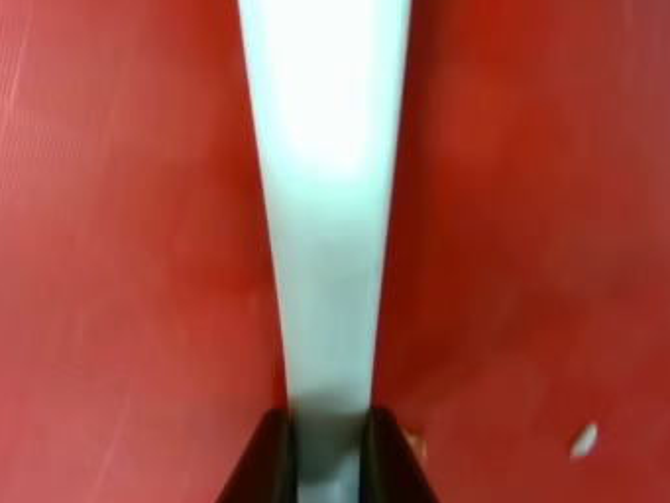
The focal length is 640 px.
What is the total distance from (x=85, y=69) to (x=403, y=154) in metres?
0.042

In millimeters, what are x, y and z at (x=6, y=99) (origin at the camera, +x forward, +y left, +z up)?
(78, 41, 19)

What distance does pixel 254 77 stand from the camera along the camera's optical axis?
77 millimetres

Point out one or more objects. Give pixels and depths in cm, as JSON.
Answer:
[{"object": "white spoon", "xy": [325, 154], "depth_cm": 7.8}]

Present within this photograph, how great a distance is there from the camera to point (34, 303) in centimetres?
8.9

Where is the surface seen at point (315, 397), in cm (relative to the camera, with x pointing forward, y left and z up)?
(9.3, 0.3, -2.1)

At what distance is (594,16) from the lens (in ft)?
0.261

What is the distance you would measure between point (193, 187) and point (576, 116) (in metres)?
0.052

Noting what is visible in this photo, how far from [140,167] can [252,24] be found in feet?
0.079

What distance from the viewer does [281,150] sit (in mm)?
78

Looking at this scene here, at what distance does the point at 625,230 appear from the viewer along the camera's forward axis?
3.63 inches

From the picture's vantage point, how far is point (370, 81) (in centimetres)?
7.5

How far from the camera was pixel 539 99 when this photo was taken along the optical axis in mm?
83

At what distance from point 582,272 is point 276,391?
4.9 cm

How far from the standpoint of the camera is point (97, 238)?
86 mm
